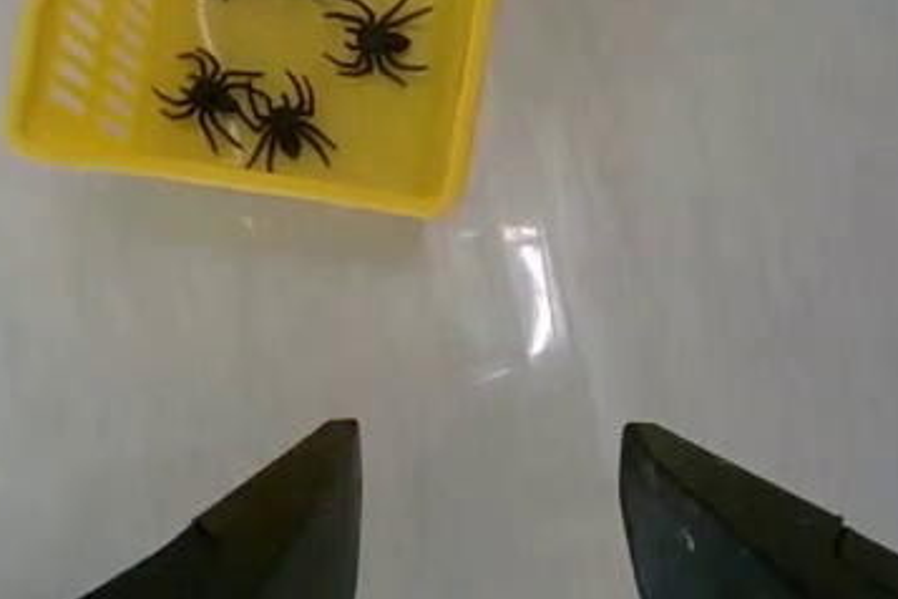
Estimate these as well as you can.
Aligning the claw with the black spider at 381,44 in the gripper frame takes 2 cm to the left and 5 cm up.
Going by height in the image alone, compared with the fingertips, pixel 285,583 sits lower.
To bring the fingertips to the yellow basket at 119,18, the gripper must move 10 cm to the left, 6 cm up and 15 cm forward.
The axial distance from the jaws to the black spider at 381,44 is 17 cm.
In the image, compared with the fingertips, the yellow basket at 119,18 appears higher.
